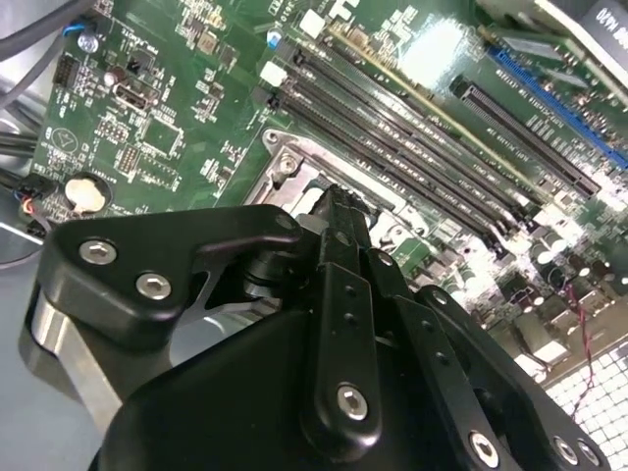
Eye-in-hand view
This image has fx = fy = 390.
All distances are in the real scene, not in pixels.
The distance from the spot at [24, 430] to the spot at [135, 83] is 28 centimeters.
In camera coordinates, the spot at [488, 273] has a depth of 23 centimeters.
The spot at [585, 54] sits 10 centimeters from the camera.
